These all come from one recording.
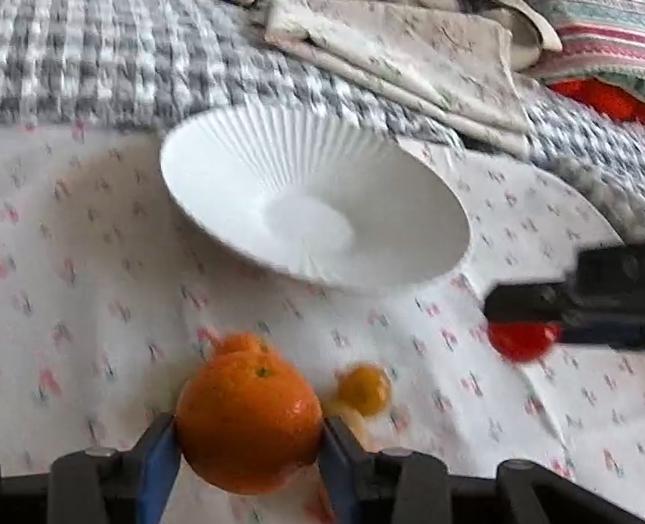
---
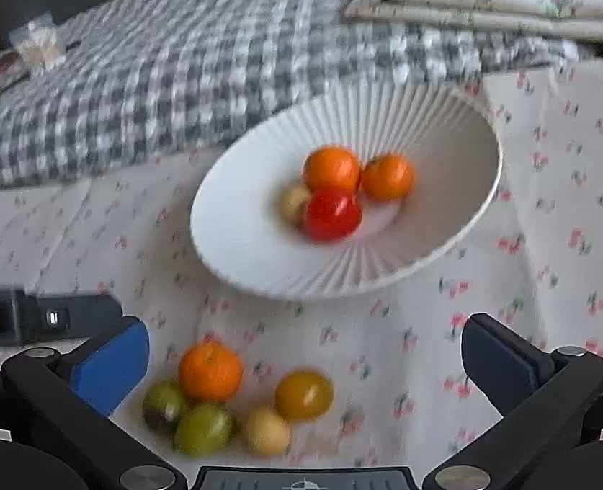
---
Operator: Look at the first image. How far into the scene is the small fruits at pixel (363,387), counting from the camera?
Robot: 27 centimetres
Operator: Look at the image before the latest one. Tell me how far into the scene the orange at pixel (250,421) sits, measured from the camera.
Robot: 13 centimetres
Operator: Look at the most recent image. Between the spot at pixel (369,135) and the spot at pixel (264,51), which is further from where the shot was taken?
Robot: The spot at pixel (264,51)
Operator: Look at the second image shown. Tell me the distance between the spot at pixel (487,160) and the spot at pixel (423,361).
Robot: 13 centimetres
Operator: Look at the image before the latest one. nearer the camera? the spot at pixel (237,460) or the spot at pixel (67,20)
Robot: The spot at pixel (237,460)
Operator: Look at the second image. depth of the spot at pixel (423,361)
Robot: 28 centimetres
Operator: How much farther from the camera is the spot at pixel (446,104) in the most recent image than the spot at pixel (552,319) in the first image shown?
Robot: 18 centimetres
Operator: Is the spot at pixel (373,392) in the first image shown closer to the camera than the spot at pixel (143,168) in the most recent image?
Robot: Yep
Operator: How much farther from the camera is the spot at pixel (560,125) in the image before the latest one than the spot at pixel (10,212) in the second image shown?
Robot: 10 centimetres
